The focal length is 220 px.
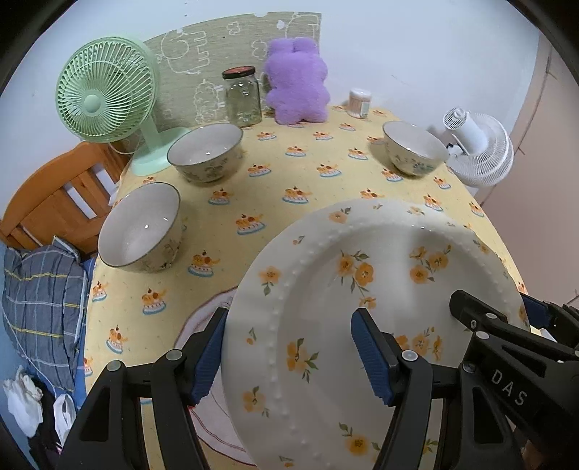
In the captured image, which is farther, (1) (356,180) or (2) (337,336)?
(1) (356,180)

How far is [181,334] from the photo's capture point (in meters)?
0.186

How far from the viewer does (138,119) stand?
265mm

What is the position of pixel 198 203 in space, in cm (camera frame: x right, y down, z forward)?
(-14.5, -7.6, 31.9)

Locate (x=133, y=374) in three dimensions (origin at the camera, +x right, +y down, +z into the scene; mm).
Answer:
(-64, 49, 63)

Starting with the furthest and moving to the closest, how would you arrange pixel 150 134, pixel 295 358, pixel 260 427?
pixel 150 134 > pixel 295 358 > pixel 260 427

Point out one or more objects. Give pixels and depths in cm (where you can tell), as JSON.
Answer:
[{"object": "jar", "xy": [243, 96], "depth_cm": 36.8}, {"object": "bench", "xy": [77, 185]}, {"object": "plate", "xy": [380, 289], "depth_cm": 14.0}, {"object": "purple plush", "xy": [298, 85], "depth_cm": 36.7}]

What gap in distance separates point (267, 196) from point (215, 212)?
0.267ft

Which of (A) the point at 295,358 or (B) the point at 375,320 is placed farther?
(B) the point at 375,320

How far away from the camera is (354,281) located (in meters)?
0.138

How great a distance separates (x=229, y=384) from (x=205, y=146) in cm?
37.1

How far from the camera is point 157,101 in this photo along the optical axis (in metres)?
0.379

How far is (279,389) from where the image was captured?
0.087 metres

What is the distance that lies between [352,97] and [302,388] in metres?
0.577

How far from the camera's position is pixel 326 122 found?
0.448 metres

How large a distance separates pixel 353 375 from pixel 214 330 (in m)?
0.084

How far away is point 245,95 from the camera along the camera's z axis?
366 mm

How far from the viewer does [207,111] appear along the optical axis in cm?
45.5
